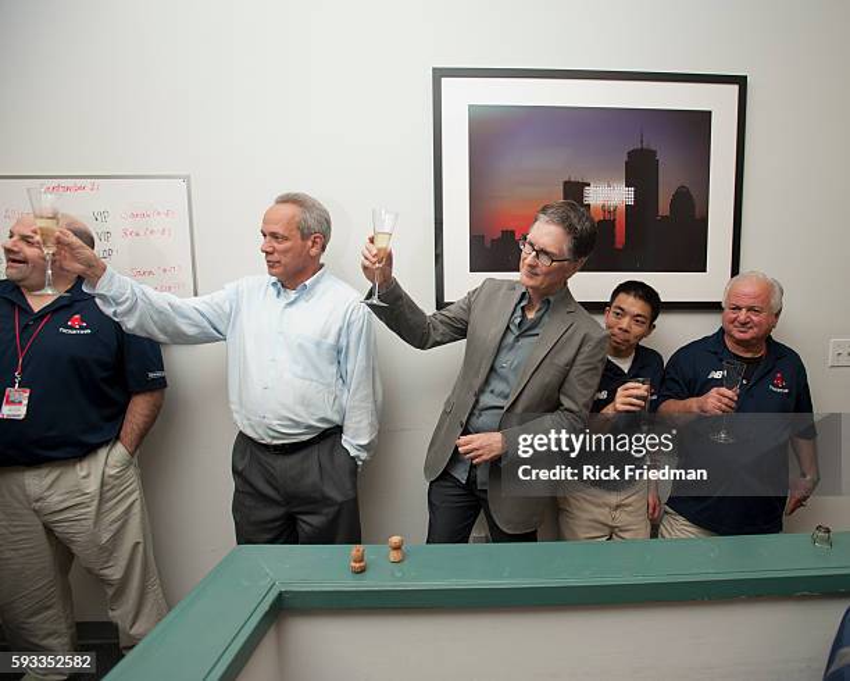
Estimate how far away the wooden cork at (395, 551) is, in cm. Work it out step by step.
Endpoints: (395, 535), (396, 563)
True size ≈ 5.4 cm
Size in the image = √((396 − 395)² + (563 − 535)²) = 28 px
Focal length ≈ 490 px
Depth = focal length × true size / size in the image = 490 × 5.4 / 28 = 94.5 cm
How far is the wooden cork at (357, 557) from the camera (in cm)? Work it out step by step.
Endpoints: (358, 545), (358, 573)
True size ≈ 5.4 cm
Size in the image = 573 − 545 = 28 px
Depth = focal length × true size / size in the image = 490 × 5.4 / 28 = 94.5 cm
